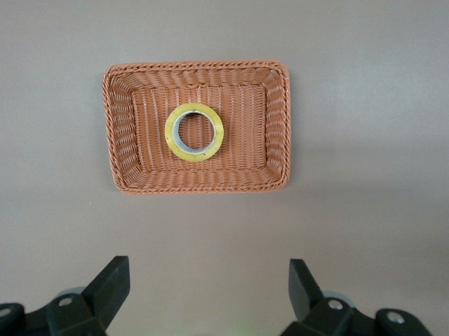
Which is larger in real life: the brown basket near 247,91 or the tape?
=> brown basket
In the displayed image, does the brown basket near 247,91 lie down or up relative to the tape?
=> up
